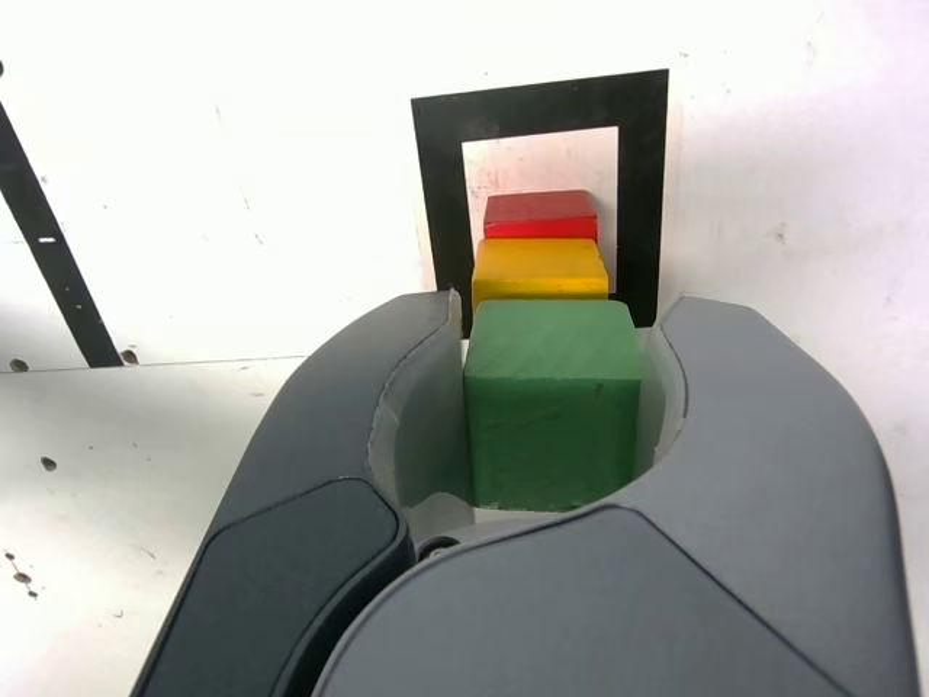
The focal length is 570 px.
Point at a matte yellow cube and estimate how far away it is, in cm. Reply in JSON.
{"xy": [514, 269], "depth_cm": 17.7}
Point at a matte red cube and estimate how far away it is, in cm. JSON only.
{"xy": [540, 214], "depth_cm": 20.4}
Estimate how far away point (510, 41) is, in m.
0.207
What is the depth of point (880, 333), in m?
0.249
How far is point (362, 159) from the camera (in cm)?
23.2
